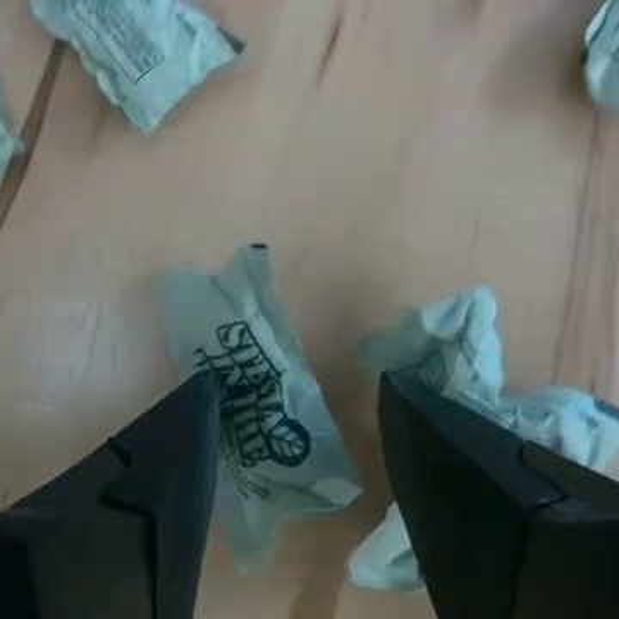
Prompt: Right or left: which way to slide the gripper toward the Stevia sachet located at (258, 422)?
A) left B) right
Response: A

